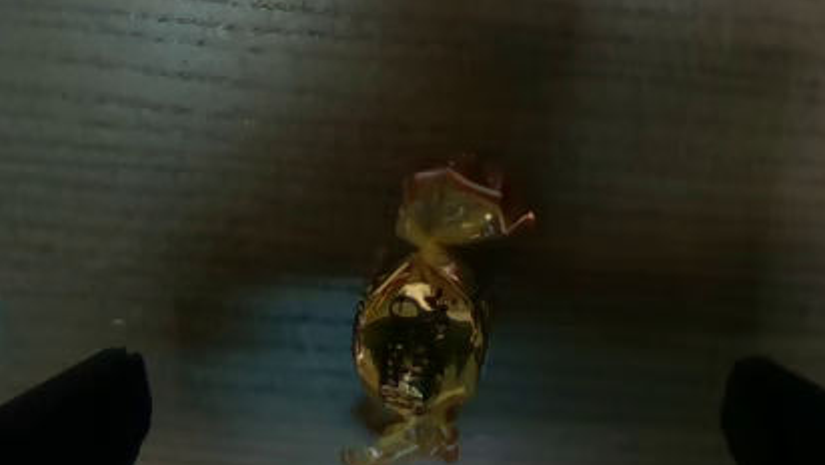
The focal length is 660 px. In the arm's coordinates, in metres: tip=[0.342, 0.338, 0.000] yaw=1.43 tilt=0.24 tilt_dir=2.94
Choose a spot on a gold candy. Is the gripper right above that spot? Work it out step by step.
Gold candy: pixel (421, 319)
Where the gripper would land: (444, 356)
Error right in the image ≈ -0.003 m
Error up in the image ≈ 0.007 m
Image right, in the arm's axes = (cos(yaw), sin(yaw)) = (cos(1.43), sin(1.43)) = (0.140, 0.990)
Image up, in the arm's axes = (-sin(yaw), cos(yaw)) = (-0.990, 0.140)
Move = error right × image right + error up × image up = -0.003 × (0.140, 0.990) + 0.007 × (-0.990, 0.140) = (-0.007, -0.002) m
Goal = tip + move = (0.342, 0.338) + (-0.007, -0.002) = (0.335, 0.336) m
Distance to move = √((-0.007)² + (-0.002)²) = 0.007 m
Lined up (within 0.02 m)? 0.007 < 0.02, so yes
